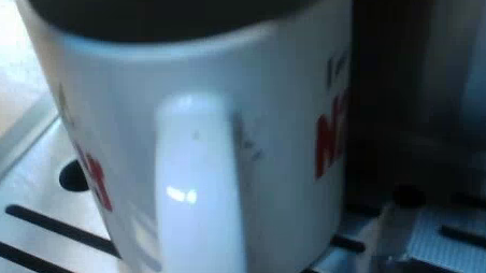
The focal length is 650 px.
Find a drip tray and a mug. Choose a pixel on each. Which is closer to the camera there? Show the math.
Drip tray: pixel (19, 218), depth ≈ 23.3 cm
Mug: pixel (191, 44), depth ≈ 13.2 cm
Compare the depths: 13.2 < 23.3
Answer: mug
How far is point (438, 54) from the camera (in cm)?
20.1
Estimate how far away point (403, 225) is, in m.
0.211
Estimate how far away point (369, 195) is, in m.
0.221
